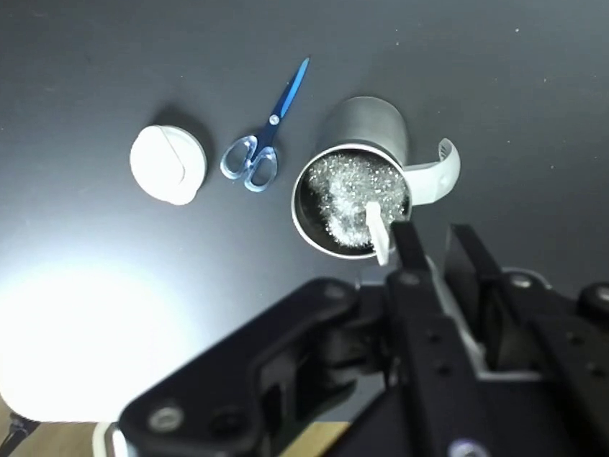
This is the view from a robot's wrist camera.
Q: Let me know whether the round white lid exceeds 16 cm in width.
A: nope
Q: Depth of the round white lid from the viewer? A rough figure will do. Use a full sentence.
A: The round white lid sits 60 cm from the camera.
